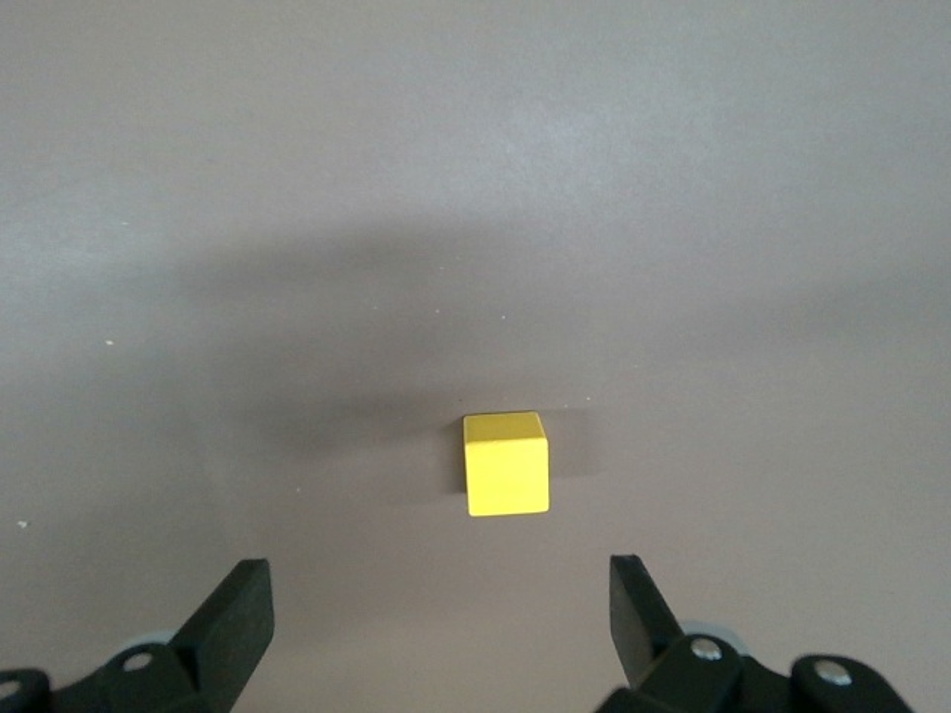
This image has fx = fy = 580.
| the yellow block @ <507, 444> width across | 5 centimetres. |
